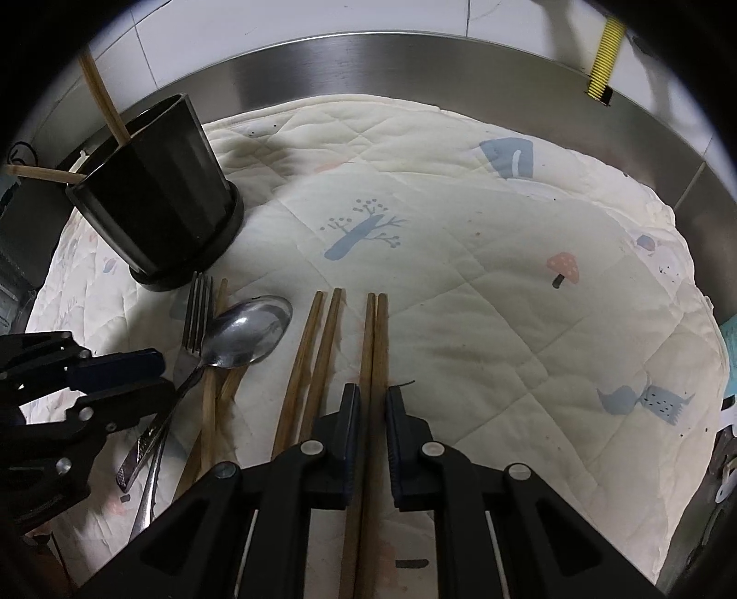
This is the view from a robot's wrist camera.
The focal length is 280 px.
The spot at pixel (262, 527) appears at a camera distance of 4.6 cm.
In the depth comparison of the spot at pixel (335, 202) and the spot at pixel (318, 487), the closer one is the spot at pixel (318, 487).
Between the spot at pixel (342, 78) and the spot at pixel (283, 368), the one that lies farther from the camera is the spot at pixel (342, 78).
The estimated depth of the spot at pixel (420, 419) from the camera is 9.8 cm.
The segment joining the spot at pixel (283, 368) and the spot at pixel (262, 527) has a length of 9.6 cm.
The spot at pixel (518, 230) sits 16.7 cm from the camera.
